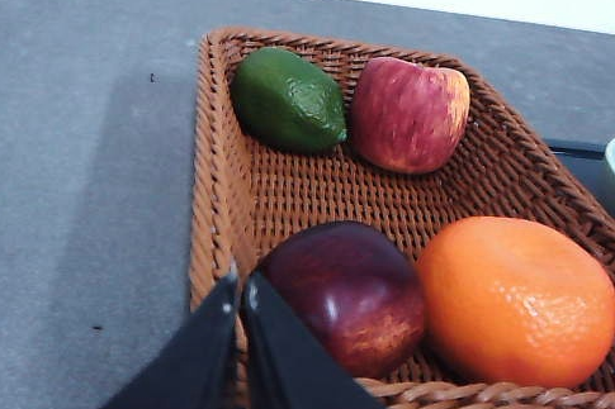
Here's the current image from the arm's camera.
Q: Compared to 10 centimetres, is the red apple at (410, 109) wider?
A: No.
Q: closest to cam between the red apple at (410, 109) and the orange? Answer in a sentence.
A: In the depth comparison of the red apple at (410, 109) and the orange, the closer one is the orange.
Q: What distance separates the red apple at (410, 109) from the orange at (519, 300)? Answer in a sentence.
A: The distance from the red apple at (410, 109) to the orange at (519, 300) is 14.7 centimetres.
